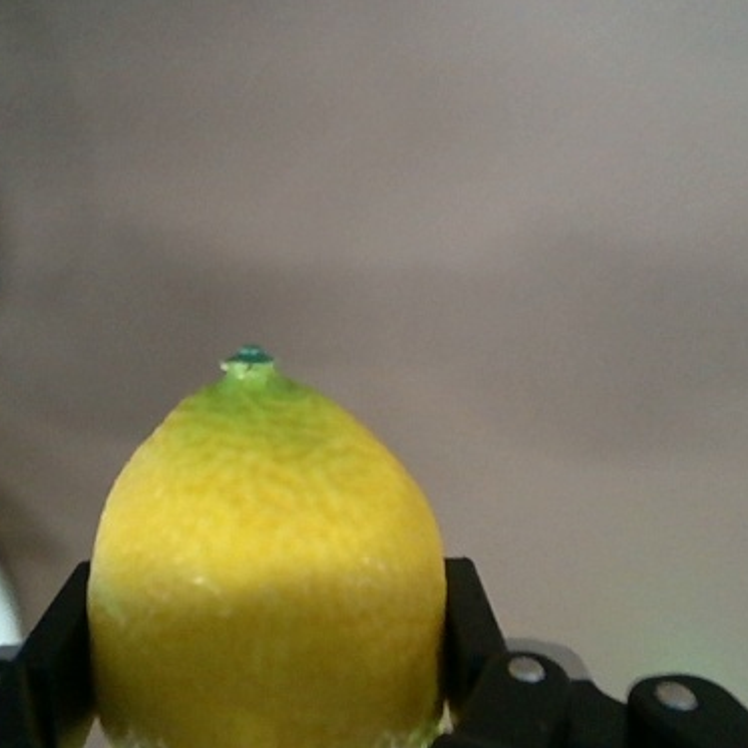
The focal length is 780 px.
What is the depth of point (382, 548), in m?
0.122
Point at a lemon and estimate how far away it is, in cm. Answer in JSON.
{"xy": [267, 586], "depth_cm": 11.3}
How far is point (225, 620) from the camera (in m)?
0.112
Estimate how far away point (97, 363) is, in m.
0.279
